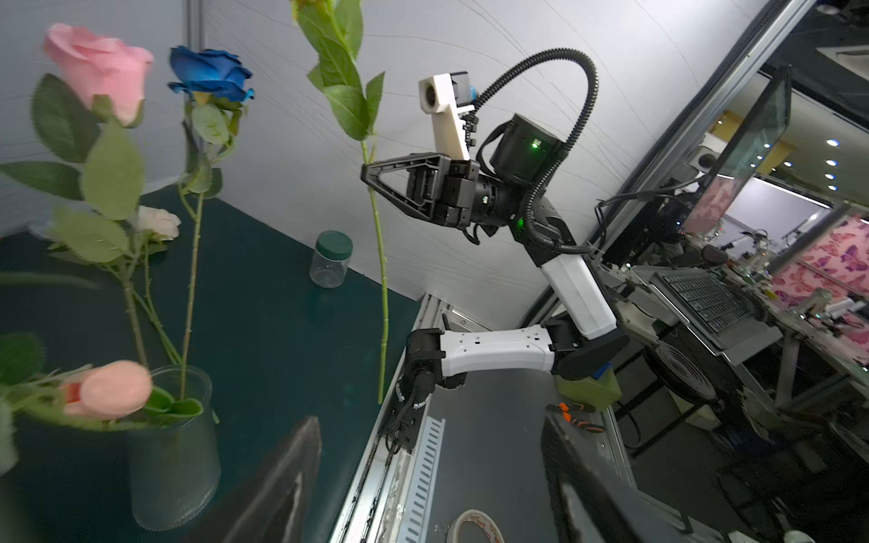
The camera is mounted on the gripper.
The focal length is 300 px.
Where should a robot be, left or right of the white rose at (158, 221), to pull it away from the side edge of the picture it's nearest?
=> right
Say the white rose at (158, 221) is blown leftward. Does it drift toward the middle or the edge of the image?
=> the edge
